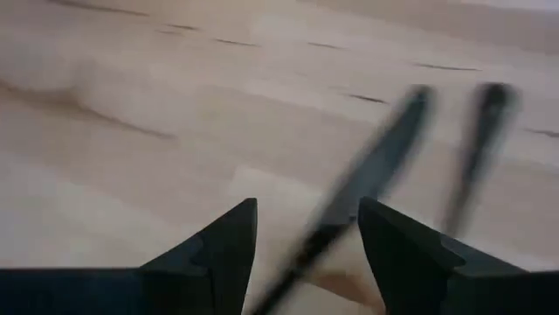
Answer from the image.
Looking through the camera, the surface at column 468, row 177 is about 13 cm away.
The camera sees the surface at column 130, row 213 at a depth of 16 cm.
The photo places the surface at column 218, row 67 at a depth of 18 cm.
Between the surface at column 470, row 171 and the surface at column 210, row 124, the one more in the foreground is the surface at column 470, row 171.
